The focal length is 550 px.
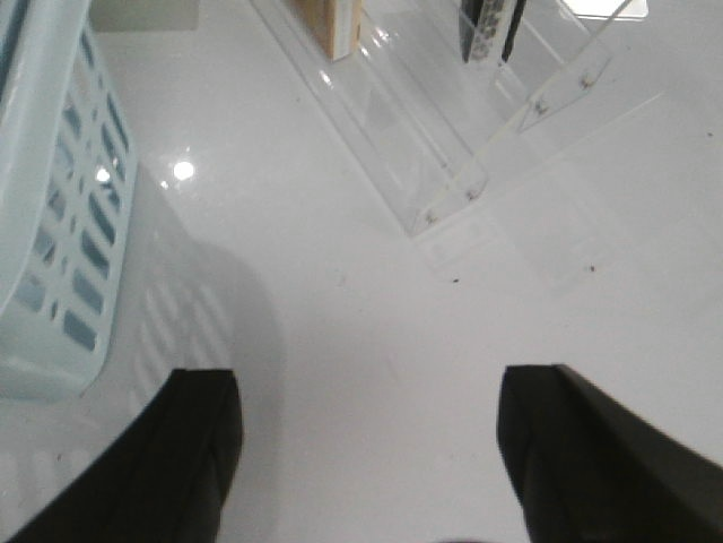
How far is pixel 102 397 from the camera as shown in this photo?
31.3cm

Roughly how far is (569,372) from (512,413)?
13mm

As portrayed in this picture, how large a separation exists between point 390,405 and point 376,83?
226mm

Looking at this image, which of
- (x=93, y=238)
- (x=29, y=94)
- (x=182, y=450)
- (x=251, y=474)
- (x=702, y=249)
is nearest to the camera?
(x=182, y=450)

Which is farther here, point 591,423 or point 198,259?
point 198,259

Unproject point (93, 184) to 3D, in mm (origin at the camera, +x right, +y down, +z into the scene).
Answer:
(-129, -36, 272)

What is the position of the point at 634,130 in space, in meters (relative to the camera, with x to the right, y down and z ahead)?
(0.197, -0.091, 0.399)

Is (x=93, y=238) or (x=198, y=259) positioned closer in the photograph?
(x=93, y=238)

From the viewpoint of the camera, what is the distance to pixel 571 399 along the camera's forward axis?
0.099 meters

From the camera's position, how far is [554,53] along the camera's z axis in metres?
0.420

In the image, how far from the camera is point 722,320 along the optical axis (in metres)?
0.352

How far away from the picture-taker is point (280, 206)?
1.188 feet

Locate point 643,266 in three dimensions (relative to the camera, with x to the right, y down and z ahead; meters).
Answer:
(0.184, 0.005, 0.362)

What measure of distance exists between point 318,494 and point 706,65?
0.416 metres

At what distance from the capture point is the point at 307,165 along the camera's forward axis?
0.374 metres

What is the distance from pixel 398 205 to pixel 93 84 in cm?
19.0

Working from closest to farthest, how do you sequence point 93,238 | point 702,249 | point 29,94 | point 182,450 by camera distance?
point 182,450
point 29,94
point 93,238
point 702,249

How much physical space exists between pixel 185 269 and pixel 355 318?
108 mm

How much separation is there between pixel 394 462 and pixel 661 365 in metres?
0.172

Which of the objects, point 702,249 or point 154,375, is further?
point 702,249

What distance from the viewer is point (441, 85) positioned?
40.5cm

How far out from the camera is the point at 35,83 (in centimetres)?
16.7

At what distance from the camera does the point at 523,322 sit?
0.344 meters
